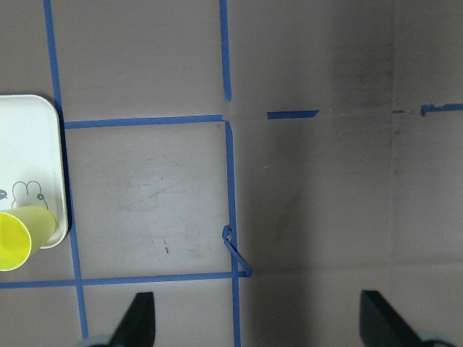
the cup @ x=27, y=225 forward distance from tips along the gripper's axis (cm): 25
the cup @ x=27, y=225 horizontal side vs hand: left
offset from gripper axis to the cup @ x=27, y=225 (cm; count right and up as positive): -27, -3
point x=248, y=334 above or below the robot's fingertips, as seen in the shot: below
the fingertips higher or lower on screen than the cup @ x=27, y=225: lower
